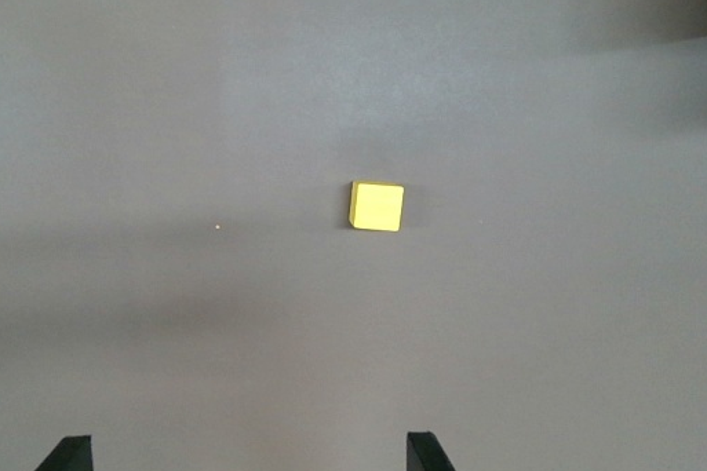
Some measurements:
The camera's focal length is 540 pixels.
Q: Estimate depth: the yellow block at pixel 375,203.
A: 57.6 cm from the camera.
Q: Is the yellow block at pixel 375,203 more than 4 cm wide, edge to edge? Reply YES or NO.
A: YES.
